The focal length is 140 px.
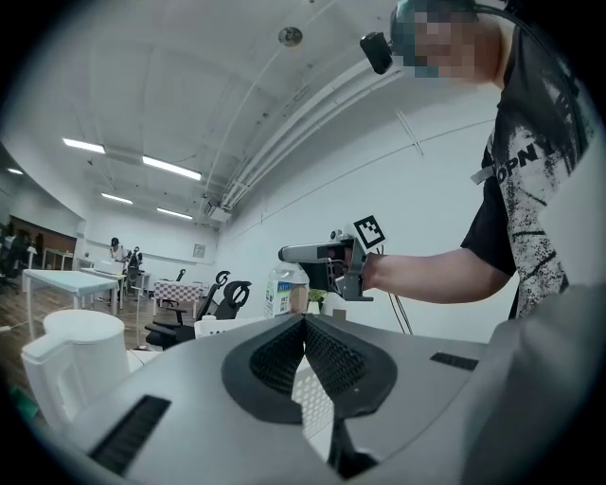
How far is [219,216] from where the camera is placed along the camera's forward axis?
13.546ft

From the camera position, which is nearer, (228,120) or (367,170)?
(367,170)

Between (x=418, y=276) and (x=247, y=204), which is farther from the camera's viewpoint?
(x=247, y=204)

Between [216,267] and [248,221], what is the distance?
3.288 metres

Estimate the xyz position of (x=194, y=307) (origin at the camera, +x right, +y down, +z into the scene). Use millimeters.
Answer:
(-2505, 1474, 2742)

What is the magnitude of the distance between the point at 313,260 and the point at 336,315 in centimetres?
73.8

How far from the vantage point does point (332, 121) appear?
5.528ft

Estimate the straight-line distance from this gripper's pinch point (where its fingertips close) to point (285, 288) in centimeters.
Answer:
10.6

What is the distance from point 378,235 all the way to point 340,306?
1134 mm

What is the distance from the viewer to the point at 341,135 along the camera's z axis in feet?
5.009

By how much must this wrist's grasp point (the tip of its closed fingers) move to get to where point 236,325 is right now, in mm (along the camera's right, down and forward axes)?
(-179, 158, 217)

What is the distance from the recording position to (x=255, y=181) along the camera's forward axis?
244.5cm

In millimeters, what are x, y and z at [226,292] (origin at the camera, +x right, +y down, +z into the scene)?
(-406, 259, 706)

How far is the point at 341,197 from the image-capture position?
1.401 m

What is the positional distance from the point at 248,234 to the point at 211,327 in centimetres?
299.8

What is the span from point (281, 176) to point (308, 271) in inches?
99.40

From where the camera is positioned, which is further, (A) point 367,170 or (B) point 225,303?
(A) point 367,170

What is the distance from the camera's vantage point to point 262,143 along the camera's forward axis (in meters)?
2.446

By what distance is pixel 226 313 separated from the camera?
0.656m

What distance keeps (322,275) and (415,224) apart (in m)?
0.996

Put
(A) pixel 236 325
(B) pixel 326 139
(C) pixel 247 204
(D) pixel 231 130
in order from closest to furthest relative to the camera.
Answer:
(A) pixel 236 325 → (B) pixel 326 139 → (D) pixel 231 130 → (C) pixel 247 204

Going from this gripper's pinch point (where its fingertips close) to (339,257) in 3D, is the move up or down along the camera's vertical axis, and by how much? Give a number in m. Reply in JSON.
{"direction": "up", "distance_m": 0.031}

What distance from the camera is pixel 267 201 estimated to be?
266.7cm

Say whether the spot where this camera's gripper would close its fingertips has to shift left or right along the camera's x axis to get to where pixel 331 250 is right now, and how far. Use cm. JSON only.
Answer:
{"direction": "right", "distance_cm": 4.4}

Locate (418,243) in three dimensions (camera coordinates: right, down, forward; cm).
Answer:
(81.0, -0.5, 83.8)

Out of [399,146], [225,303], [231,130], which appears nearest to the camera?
[225,303]

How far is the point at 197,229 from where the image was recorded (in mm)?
5128
